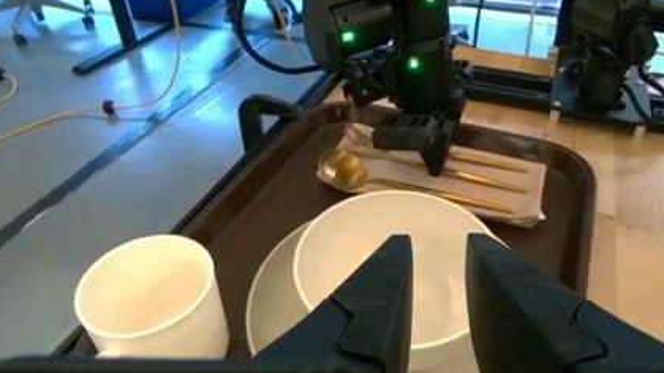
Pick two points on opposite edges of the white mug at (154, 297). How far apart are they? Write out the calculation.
Physical size ~ 8.9 cm
Endpoints: (75, 297), (220, 297)
Size in pixels = 220 - 75 = 145 px
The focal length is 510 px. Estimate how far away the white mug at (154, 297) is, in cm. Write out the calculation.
Distance = focal length * physical size / size in pixels = 510 * 8.9 / 145 = 31.3 cm
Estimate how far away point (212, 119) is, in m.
2.23
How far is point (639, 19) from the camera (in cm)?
59.7
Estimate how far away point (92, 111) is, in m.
2.26
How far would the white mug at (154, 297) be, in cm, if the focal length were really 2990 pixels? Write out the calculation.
Distance = focal length * physical size / size in pixels = 2990 * 8.9 / 145 = 183.5 cm
